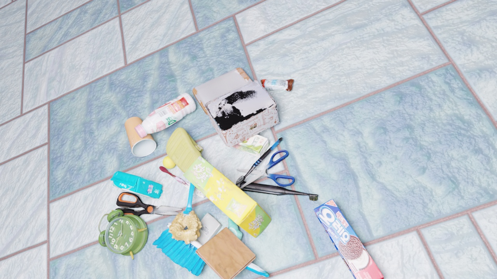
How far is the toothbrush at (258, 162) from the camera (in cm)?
98.5
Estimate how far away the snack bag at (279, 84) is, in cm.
107.9
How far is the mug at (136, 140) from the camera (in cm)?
115.0
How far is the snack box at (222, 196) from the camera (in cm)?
91.6
